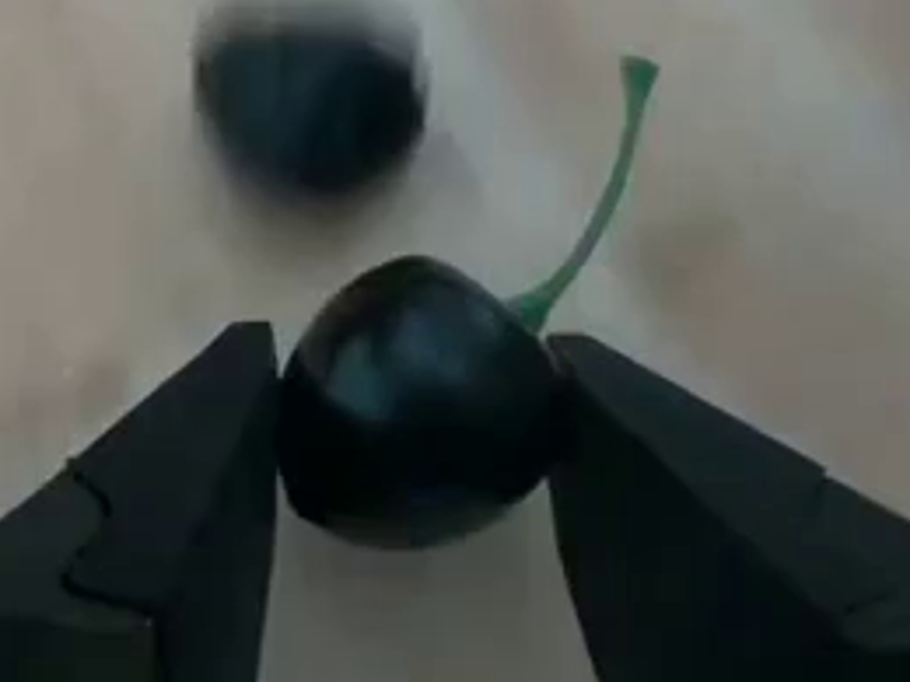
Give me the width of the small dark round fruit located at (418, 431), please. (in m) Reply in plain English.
Something like 0.024 metres.
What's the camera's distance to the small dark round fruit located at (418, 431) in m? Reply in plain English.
It's 0.091 metres away.
